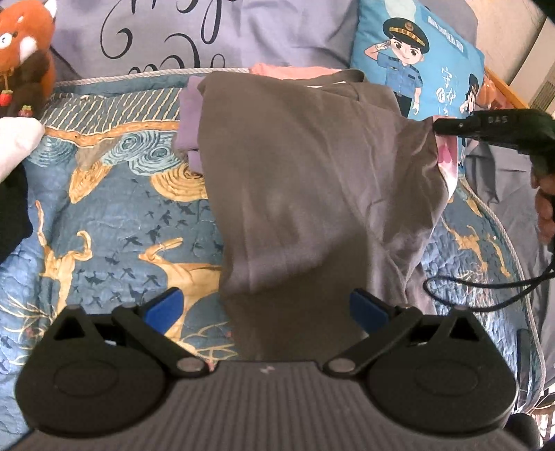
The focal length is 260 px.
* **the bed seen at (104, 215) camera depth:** 22.7 cm
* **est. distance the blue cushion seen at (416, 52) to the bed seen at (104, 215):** 56.2 cm
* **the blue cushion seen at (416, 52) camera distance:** 34.5 cm
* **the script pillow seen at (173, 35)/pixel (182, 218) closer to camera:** Pixel (182, 218)
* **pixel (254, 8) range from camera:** 34.5 cm
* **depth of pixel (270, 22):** 37.0 cm
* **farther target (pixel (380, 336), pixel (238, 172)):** Pixel (238, 172)
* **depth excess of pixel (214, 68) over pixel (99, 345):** 35.7 cm
